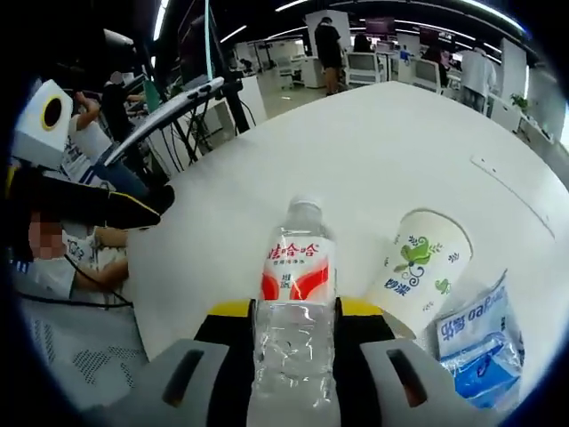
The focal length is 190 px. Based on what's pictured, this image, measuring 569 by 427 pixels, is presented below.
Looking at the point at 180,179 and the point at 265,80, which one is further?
the point at 265,80

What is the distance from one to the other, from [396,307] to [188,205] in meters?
0.304

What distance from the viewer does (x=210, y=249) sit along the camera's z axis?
0.679ft

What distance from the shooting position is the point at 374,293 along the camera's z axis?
105mm

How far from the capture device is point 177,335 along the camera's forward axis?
0.457 feet

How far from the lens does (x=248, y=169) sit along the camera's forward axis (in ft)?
0.978

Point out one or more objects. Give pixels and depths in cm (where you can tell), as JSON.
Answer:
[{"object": "white counter", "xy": [373, 151], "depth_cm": 27.3}, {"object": "seated person", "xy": [84, 133]}, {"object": "white paper cup", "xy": [418, 267], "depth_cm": 9.5}]

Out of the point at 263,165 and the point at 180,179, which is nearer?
the point at 263,165

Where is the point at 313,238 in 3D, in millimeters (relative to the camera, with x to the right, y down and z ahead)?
(13, 15, 121)

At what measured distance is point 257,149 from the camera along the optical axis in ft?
1.107

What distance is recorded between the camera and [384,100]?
1.475 ft

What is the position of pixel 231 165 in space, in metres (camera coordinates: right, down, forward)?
(-0.113, -0.093, 0.321)

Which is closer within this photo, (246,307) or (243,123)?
(246,307)

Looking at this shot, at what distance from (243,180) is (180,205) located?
0.121 meters

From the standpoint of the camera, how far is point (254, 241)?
0.203m

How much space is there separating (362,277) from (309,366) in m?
0.100

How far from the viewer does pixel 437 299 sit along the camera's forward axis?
8.2cm

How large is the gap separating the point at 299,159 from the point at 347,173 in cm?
8.2
